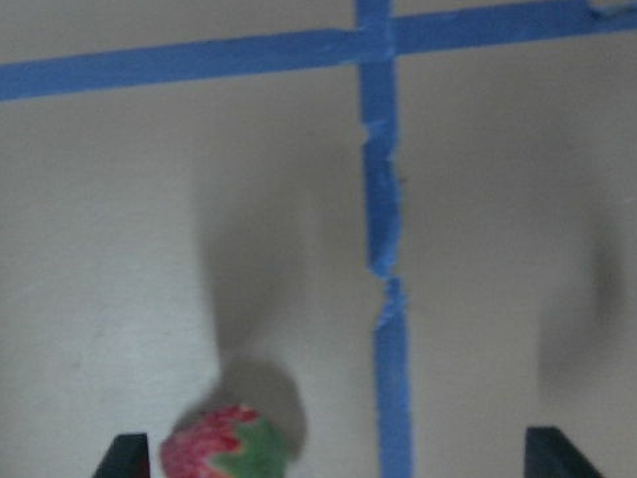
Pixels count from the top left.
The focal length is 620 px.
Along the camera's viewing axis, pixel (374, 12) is 159 mm out.
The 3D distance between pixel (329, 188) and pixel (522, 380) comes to 75 mm.
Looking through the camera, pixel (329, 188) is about 166 mm away.
